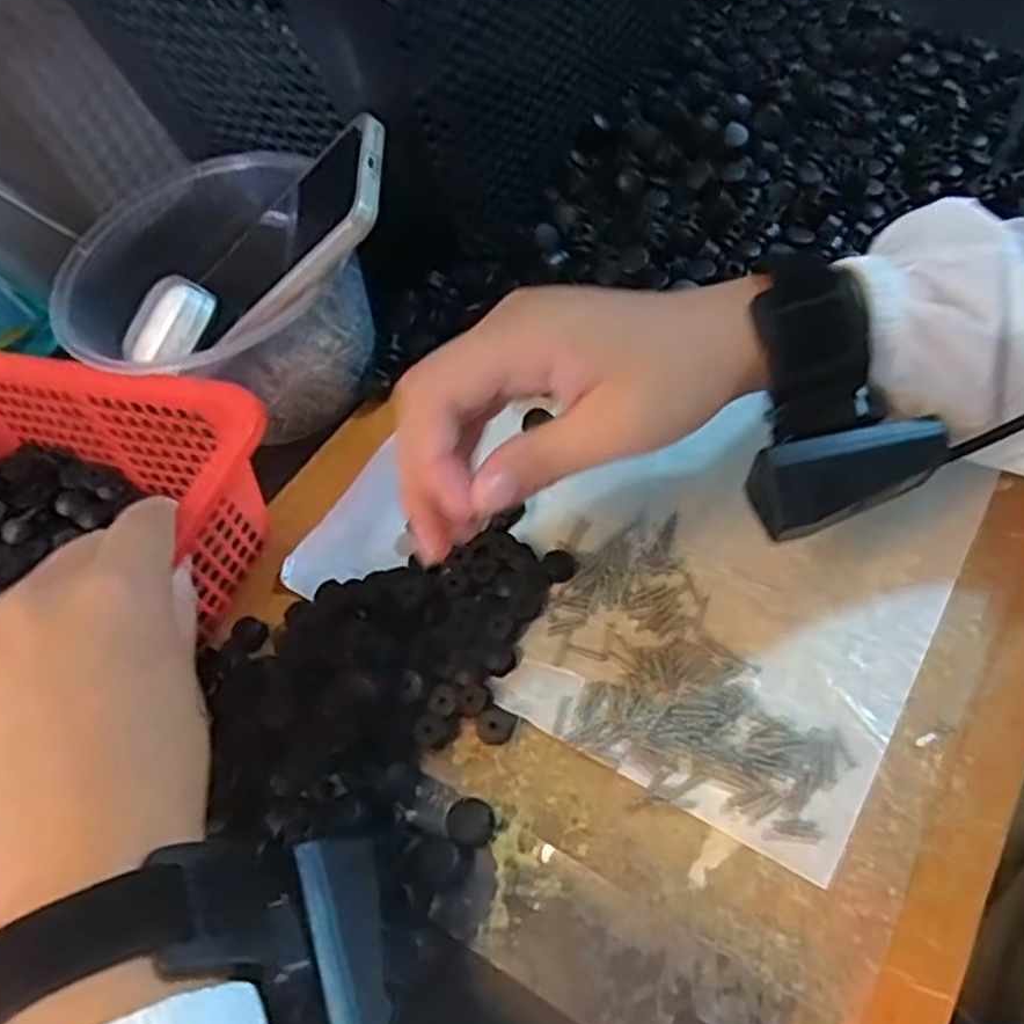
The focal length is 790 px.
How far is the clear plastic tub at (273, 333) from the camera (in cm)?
39.6
